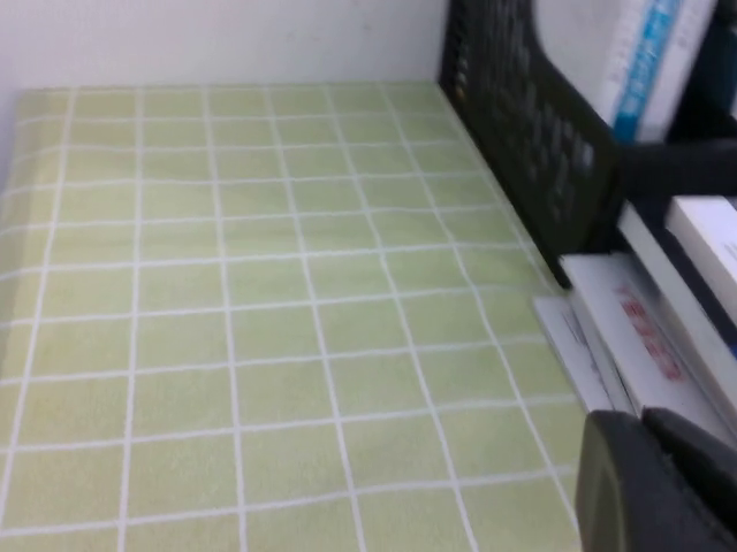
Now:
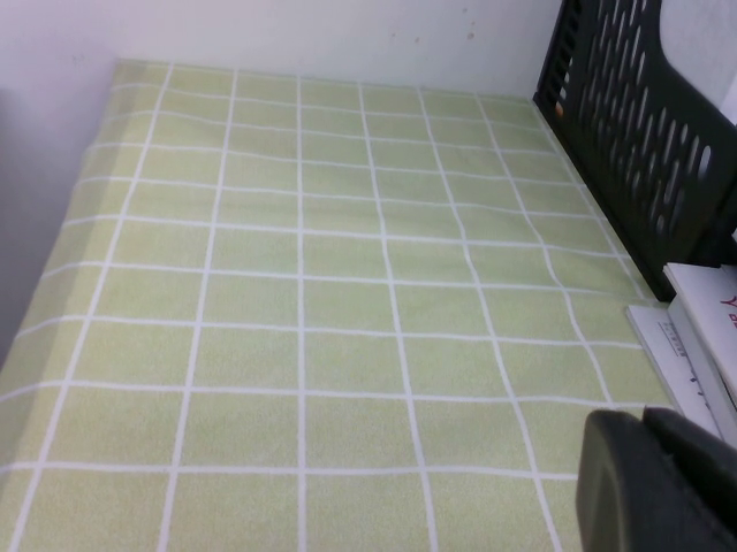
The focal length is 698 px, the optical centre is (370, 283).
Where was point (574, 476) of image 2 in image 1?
[489, 480]
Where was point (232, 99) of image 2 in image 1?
[140, 120]
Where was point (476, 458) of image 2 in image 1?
[400, 470]
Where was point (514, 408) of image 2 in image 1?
[433, 418]
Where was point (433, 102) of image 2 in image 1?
[342, 99]
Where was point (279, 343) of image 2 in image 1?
[211, 382]
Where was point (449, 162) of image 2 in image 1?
[361, 164]
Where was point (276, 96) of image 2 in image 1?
[185, 110]
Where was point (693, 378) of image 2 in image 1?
[594, 367]
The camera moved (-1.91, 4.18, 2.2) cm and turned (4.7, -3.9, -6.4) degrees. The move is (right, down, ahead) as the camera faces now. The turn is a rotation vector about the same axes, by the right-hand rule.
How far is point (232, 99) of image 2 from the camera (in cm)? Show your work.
Match in image 1: (140, 120)
Lens distortion: small
Corrected for the turn = (140, 120) rotated by (-4.7, 3.9, 6.4) degrees = (210, 161)
Shift in y = 161 − 99 = 62 px
Pixels from centre = 161 − 283 = -122 px
Depth = (focal length × move down − pixels from centre × move ahead) ÷ shift = (698 × 4.18 − (-122) × 2.2) ÷ 62 = (2917.64 − (-268.4)) ÷ 62 = 3186.04 ÷ 62 = 51.4 cm
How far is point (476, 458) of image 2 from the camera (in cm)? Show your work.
Match in image 1: (400, 470)
Lens distortion: small
Corrected for the turn = (400, 470) rotated by (-4.7, 3.9, 6.4) degrees = (424, 539)
Shift in y = 539 − 458 = 81 px
Pixels from centre = 539 − 283 = 256 px
Depth = (focal length × move down − pixels from centre × move ahead) ÷ shift = (698 × 4.18 − 256 × 2.2) ÷ 81 = (2917.64 − 563.2) ÷ 81 = 2354.44 ÷ 81 = 29.1 cm
